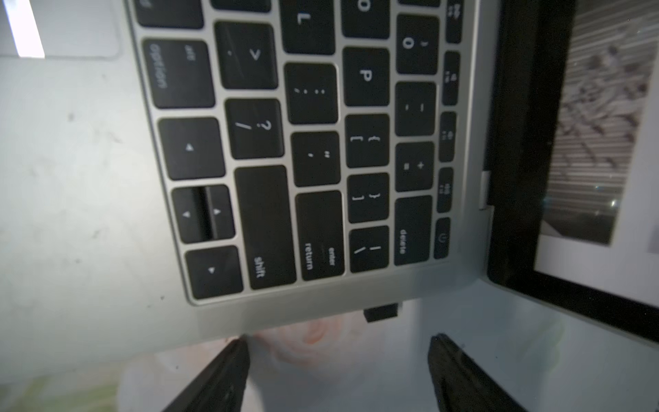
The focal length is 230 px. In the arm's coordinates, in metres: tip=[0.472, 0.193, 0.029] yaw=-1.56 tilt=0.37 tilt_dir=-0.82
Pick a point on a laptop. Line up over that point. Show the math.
Laptop: pixel (106, 179)
Where the gripper would land: (326, 326)
Offset right in the image ~ -0.070 m
Offset up in the image ~ 0.064 m
Image right, in the arm's axes = (cos(yaw), sin(yaw)) = (cos(-1.56), sin(-1.56)) = (0.011, -1.000)
Image up, in the arm's axes = (-sin(yaw), cos(yaw)) = (1.000, 0.011)
Move = offset right * image right + offset up * image up = -0.070 * (0.011, -1.000) + 0.064 * (1.000, 0.011) = (0.063, 0.071) m
Goal = tip + move = (0.472, 0.193) + (0.063, 0.071) = (0.535, 0.264) m
Length of the move = sqrt(0.063**2 + 0.071**2) = 0.095 m
Lined up to begin with (within 0.02 m)? 0.095 >= 0.02, so no
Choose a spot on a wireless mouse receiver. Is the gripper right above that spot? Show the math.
Wireless mouse receiver: pixel (381, 311)
Where the gripper would land: (326, 326)
Offset right in the image ~ 0.025 m
Offset up in the image ~ 0.005 m
Image right, in the arm's axes = (cos(yaw), sin(yaw)) = (cos(-1.56), sin(-1.56)) = (0.011, -1.000)
Image up, in the arm's axes = (-sin(yaw), cos(yaw)) = (1.000, 0.011)
Move = offset right * image right + offset up * image up = 0.025 * (0.011, -1.000) + 0.005 * (1.000, 0.011) = (0.005, -0.025) m
Goal = tip + move = (0.472, 0.193) + (0.005, -0.025) = (0.477, 0.168) m
Length of the move = sqrt(0.005**2 + (-0.025)**2) = 0.025 m
Lined up (within 0.02 m)? 0.025 >= 0.02, so no
